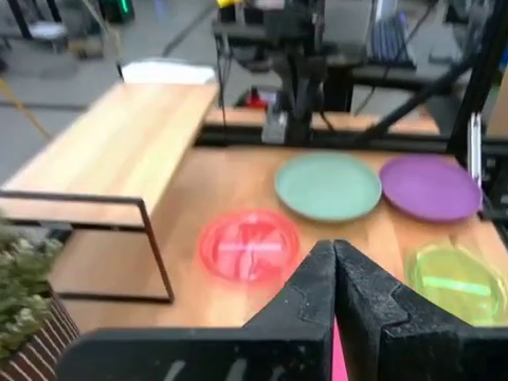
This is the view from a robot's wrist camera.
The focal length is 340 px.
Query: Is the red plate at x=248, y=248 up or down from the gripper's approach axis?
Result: down
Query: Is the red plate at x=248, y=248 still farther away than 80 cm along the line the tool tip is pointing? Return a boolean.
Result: false
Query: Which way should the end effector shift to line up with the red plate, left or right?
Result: left
